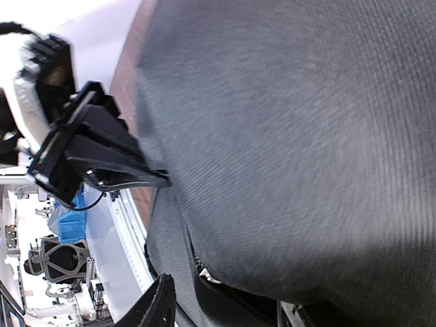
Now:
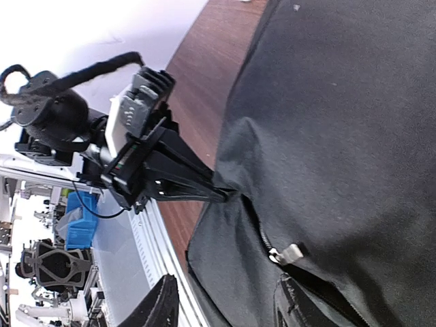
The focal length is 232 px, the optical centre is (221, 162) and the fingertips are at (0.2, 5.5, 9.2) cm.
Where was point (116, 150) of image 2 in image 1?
[38, 141]
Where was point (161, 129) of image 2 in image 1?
[86, 107]
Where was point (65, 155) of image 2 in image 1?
[3, 157]
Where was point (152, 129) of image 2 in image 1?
[76, 109]
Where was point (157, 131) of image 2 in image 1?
[81, 110]
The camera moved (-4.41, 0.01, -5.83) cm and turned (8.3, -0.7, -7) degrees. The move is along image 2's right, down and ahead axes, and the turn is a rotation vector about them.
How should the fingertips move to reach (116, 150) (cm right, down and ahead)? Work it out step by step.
Same point in image 1: (38, 141)
Lens distortion: too large to triangulate
Depth by eye ≈ 19.4 cm
Right of the camera ≈ -9.4 cm
Down from the camera ≈ -1.1 cm
Offset = (right, down, depth) − fingertips = (-9.4, -1.1, 19.4) − (0.2, 5.5, 9.2) = (-9.6, -6.6, 10.2) cm
Between the fingers? no
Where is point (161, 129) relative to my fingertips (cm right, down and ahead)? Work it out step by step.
Same point in image 1: (86, 107)
Lens distortion: too large to triangulate
Depth by eye ≈ 21.6 cm
Right of the camera = (x − centre x) × depth / focal length = (161 − 221) × 21.6 / 232 = -5.6 cm
Down from the camera = (y − centre y) × depth / focal length = (129 − 162) × 21.6 / 232 = -3.1 cm
Offset = (right, down, depth) − fingertips = (-5.6, -3.1, 21.6) − (0.2, 5.5, 9.2) = (-5.8, -8.6, 12.4) cm
Between the fingers? no
